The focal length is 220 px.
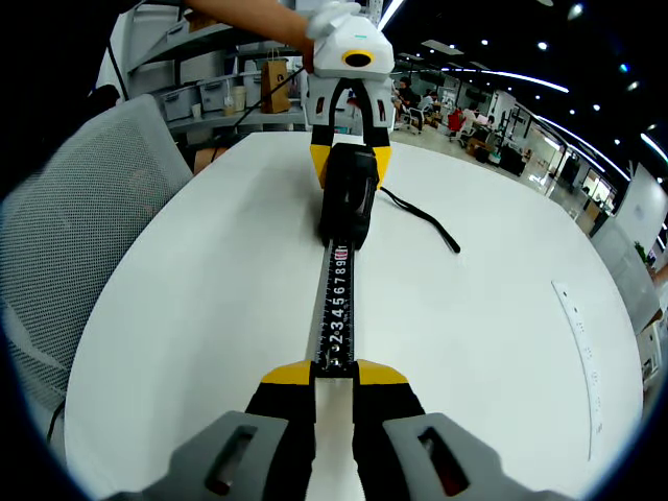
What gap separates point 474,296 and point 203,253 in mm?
277

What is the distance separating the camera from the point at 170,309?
0.145m

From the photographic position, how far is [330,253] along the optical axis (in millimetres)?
194

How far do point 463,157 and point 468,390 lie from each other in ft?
14.502

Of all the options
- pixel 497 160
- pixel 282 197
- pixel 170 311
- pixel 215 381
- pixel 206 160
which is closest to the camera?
pixel 215 381

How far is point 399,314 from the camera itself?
0.561ft

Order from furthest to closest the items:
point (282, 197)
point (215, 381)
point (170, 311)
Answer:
point (282, 197) → point (170, 311) → point (215, 381)

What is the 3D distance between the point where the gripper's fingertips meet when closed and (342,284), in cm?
6.0

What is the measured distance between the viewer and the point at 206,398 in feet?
0.346

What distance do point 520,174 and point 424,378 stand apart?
18.587 feet

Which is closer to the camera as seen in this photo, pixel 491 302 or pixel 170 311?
pixel 170 311

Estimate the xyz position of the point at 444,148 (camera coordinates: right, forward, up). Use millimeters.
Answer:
(1975, 3435, 2058)

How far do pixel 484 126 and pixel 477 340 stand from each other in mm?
5620

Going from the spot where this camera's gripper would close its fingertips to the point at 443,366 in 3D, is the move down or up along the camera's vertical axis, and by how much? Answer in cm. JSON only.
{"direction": "down", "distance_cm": 2.1}

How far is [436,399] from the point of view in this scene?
123 mm

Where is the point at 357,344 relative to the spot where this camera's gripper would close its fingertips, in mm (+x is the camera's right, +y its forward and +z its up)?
(9, 25, -1)

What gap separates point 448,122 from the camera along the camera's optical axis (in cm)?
398.1

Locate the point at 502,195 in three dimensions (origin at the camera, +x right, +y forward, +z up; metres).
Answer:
(0.391, 0.406, 0.150)

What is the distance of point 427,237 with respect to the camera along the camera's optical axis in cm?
24.6

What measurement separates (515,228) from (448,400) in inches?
13.61

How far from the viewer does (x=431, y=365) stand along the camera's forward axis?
141 millimetres

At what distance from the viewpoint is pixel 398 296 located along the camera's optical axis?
0.184 meters

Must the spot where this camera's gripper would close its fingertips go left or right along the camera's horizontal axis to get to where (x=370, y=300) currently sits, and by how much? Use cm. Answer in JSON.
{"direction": "right", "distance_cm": 2.2}

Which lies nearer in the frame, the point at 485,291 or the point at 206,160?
the point at 485,291

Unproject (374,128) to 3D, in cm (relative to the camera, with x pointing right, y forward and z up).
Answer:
(3.8, 20.8, 14.0)

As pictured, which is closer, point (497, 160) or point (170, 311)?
point (170, 311)

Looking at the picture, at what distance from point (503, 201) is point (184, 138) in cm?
202.9
